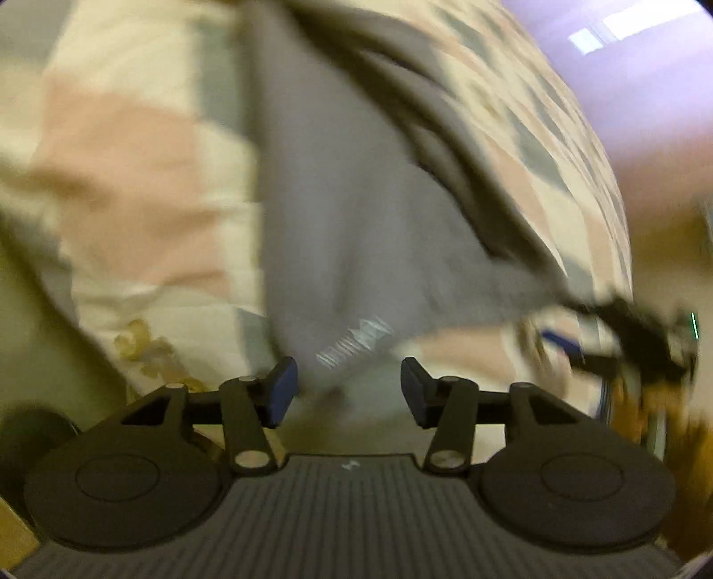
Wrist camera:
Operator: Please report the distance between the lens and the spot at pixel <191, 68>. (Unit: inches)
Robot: That's 6.8 inches.
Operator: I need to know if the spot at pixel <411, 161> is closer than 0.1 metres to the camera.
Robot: no
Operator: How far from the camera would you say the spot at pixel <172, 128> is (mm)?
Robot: About 164 millimetres from the camera.
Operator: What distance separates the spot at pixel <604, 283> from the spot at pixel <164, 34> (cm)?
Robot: Around 74.4 centimetres.
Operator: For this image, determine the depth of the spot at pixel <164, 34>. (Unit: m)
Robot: About 0.162 metres.
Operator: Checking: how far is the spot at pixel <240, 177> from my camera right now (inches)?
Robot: The depth is 7.2 inches.
